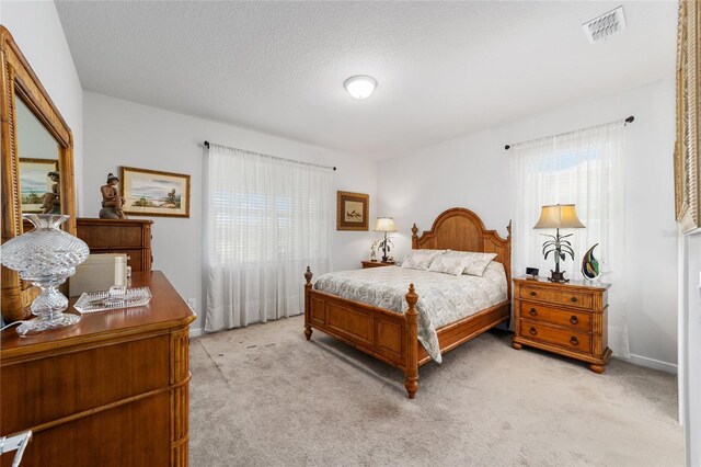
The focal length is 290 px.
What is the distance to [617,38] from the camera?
81.8 inches

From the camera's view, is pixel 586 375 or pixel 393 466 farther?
pixel 586 375

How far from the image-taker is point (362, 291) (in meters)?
2.78

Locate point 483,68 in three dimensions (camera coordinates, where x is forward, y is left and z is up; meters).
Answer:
(2.43, -1.11, 1.37)

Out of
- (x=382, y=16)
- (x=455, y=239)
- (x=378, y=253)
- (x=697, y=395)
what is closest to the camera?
(x=697, y=395)

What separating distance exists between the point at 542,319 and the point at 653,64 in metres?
2.38

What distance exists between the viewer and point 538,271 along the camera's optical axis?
10.4 ft

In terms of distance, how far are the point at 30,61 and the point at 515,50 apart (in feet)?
9.59

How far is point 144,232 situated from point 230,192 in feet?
4.86

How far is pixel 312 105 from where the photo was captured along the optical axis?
318 cm

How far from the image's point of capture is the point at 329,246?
4742mm

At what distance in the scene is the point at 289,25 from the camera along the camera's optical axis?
6.47 feet

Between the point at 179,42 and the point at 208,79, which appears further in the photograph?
the point at 208,79

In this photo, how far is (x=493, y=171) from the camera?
384cm

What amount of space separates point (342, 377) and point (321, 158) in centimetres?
334

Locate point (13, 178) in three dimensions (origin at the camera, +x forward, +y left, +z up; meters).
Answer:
(1.00, 1.16, 0.19)

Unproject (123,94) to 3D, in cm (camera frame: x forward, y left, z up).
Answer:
(298, 232, 141)

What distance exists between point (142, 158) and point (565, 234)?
4749 mm

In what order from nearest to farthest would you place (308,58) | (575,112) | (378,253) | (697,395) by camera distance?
(697,395), (308,58), (575,112), (378,253)

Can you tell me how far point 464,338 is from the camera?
9.32ft

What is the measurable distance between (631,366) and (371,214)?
388 cm

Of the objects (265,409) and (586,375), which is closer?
(265,409)

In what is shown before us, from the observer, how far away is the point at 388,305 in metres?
2.52
